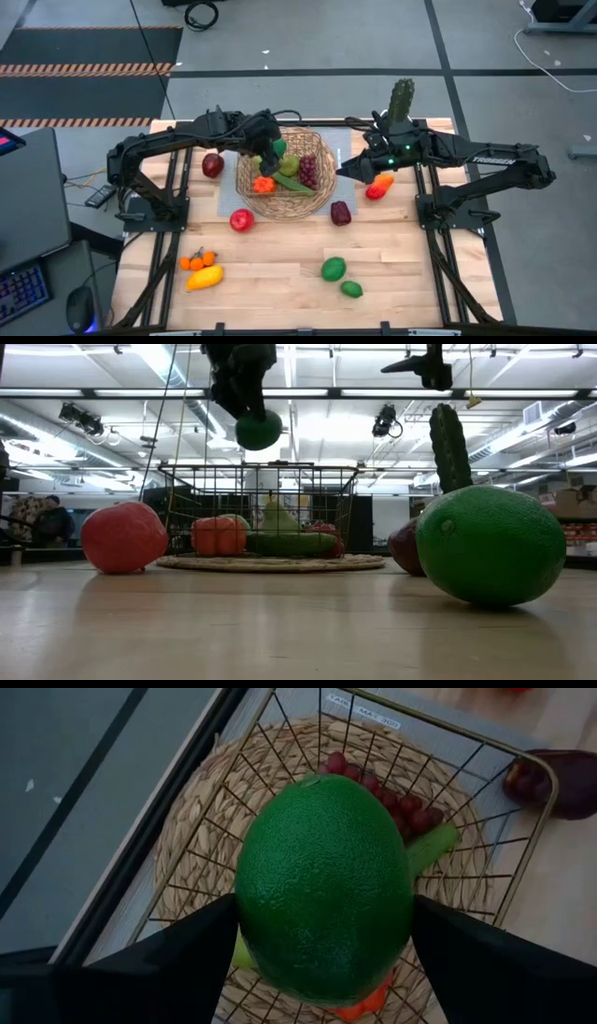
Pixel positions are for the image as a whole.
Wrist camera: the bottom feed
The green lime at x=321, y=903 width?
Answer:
6.2 cm
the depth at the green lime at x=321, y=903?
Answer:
8.6 cm
